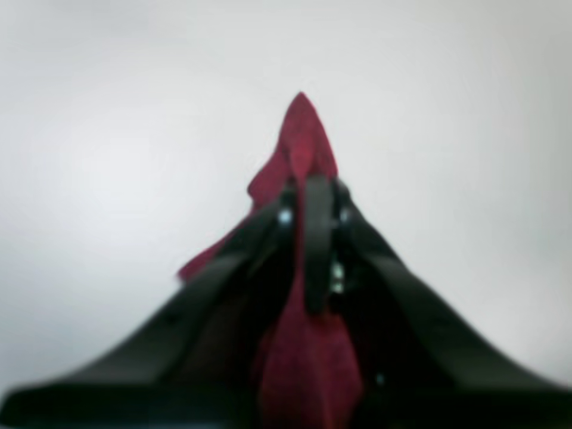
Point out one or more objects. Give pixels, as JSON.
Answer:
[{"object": "t-shirt", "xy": [301, 130]}]

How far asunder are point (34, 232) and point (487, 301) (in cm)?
19.3

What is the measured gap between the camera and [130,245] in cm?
12.8

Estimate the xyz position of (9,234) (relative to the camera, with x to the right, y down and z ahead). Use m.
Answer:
(-0.098, 0.007, 0.121)

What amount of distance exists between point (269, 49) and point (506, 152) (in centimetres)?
13.7

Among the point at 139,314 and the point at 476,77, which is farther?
the point at 476,77

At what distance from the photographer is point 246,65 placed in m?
0.157

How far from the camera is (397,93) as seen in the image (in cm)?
16.7

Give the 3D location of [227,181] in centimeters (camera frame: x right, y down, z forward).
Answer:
(-2.5, -1.4, 14.2)

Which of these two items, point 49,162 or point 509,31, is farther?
point 509,31

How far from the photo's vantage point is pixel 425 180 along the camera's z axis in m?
0.158

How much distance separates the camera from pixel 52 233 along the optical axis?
0.124m

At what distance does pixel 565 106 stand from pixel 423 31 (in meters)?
0.099

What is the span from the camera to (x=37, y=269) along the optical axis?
0.393 feet

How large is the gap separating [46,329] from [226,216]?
7.3 cm

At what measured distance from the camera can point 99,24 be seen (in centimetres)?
14.8

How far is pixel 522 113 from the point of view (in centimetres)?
17.7
